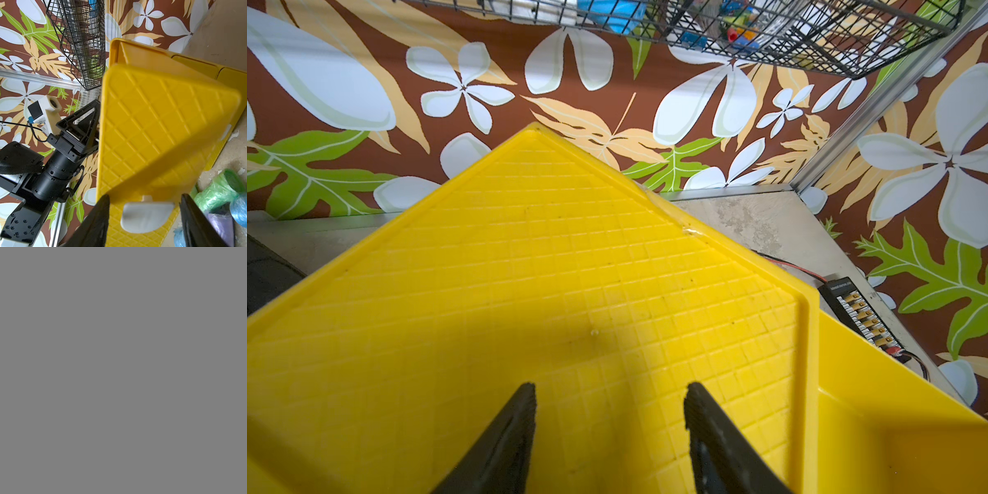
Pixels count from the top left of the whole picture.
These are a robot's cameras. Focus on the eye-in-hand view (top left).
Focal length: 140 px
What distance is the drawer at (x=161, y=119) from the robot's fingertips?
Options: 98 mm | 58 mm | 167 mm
58 mm
